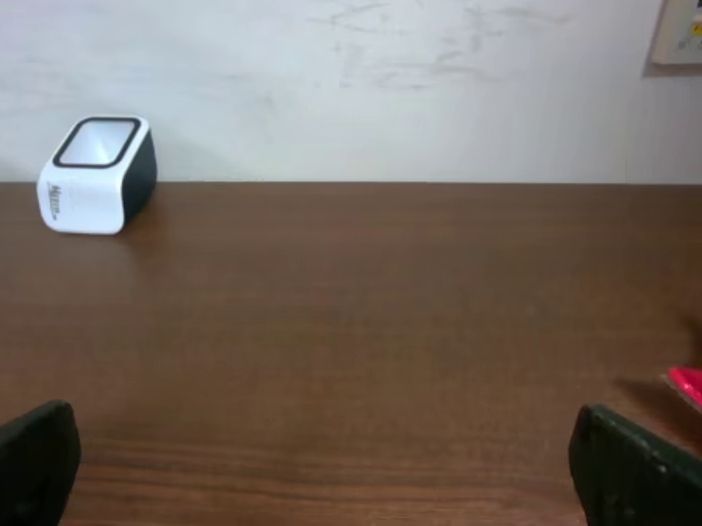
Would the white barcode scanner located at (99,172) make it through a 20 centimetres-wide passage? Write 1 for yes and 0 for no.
1
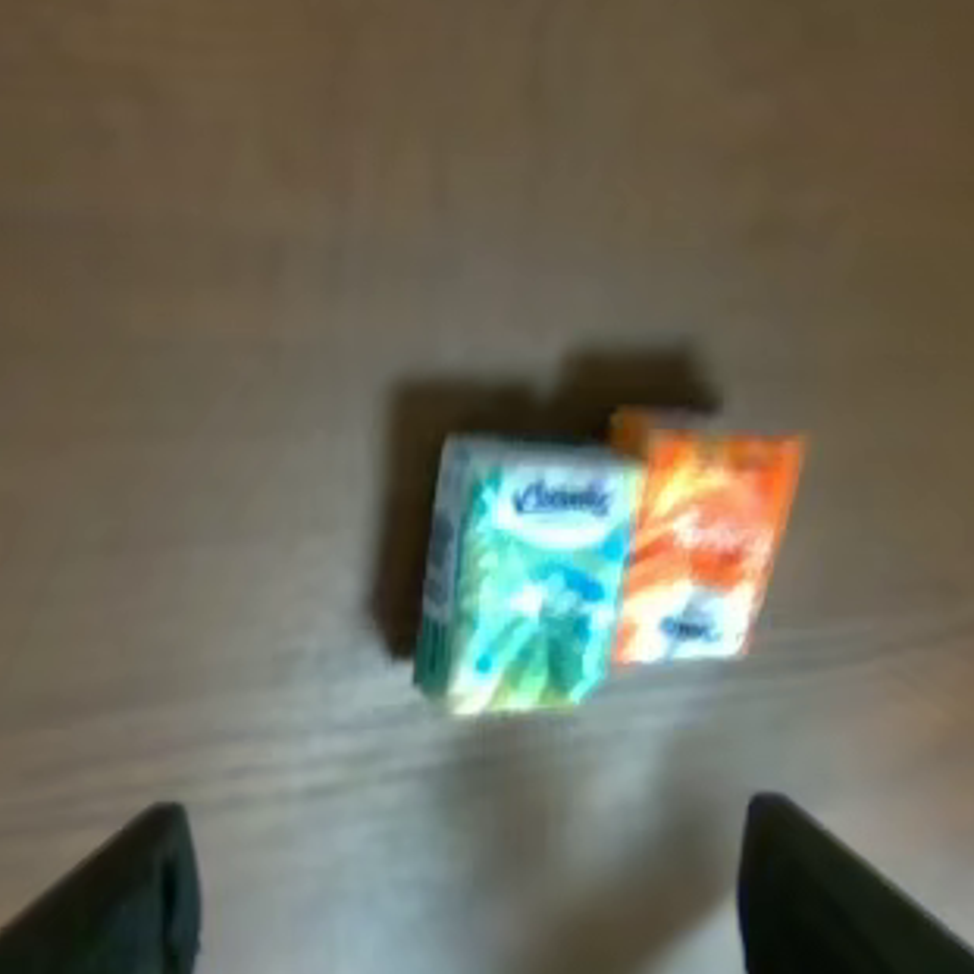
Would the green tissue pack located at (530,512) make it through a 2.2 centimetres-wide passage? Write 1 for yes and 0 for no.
0
